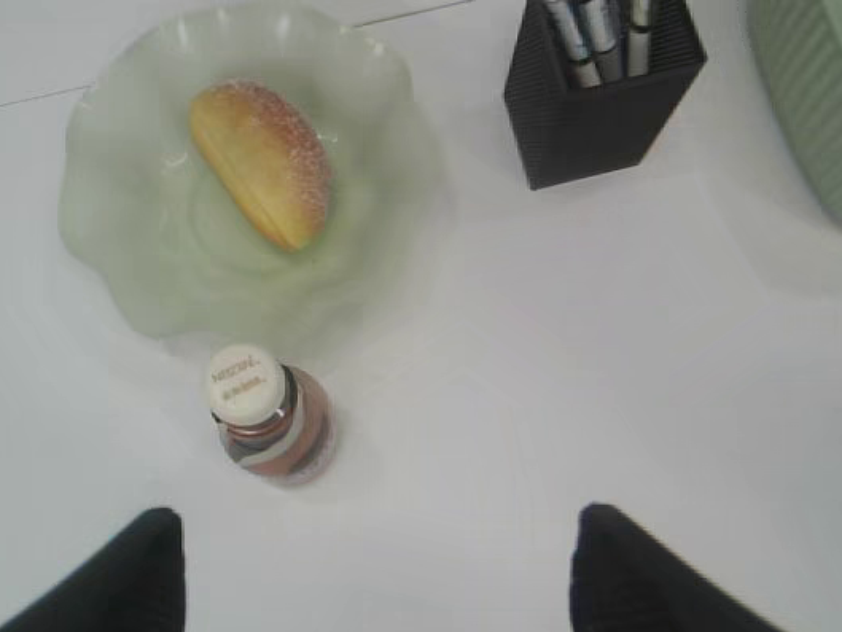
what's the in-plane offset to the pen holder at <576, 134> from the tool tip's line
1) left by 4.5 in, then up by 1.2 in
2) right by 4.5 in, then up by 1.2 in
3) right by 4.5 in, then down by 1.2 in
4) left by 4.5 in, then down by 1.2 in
2

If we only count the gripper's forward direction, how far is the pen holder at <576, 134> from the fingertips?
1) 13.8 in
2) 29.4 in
1

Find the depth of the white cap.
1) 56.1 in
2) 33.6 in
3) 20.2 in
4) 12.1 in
4

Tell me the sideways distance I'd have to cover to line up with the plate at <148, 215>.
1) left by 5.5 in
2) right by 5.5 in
1

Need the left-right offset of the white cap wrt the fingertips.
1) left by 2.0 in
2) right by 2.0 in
1

